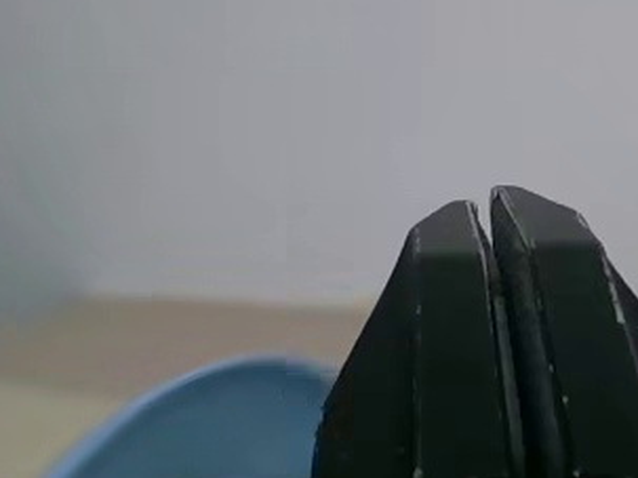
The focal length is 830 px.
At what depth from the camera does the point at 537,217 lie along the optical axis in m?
0.081

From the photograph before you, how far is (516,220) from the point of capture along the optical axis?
0.265 ft

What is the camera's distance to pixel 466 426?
0.199 ft

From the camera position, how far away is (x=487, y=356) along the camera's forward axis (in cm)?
6.5

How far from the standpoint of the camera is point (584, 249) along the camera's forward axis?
0.244 ft

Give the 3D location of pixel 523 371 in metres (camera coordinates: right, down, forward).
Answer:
(0.017, 0.011, 0.067)

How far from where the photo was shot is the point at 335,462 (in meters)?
0.063

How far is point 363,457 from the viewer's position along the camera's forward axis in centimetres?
6.2

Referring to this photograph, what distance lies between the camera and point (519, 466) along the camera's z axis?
0.199 ft

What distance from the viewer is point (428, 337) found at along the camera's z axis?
0.067m

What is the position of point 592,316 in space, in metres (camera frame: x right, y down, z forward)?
(0.023, 0.006, 0.067)
